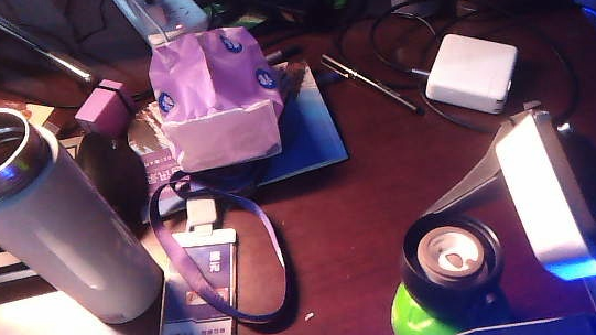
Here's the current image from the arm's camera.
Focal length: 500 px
[request] I want a half-size crop that excludes the purple lanyard. Which half do I discard, right or left?
[reply] left
[request] Which would a tape measure from the camera show a smaller reading for, the white flask or the purple lanyard?
[reply] the white flask
[request] Judging sizes from this photo as if everything were the same distance away, would you overestimate or underestimate the size of the white flask relative to the purple lanyard?
[reply] overestimate
[request] With 12 o'clock as straight ahead, which is closer to the direction of the purple lanyard for a viewer at the camera looking where it looks: 9 o'clock or 3 o'clock?
[reply] 9 o'clock
[request] Which direction, left or right, would a camera pan that heads away from the white flask?
[reply] right
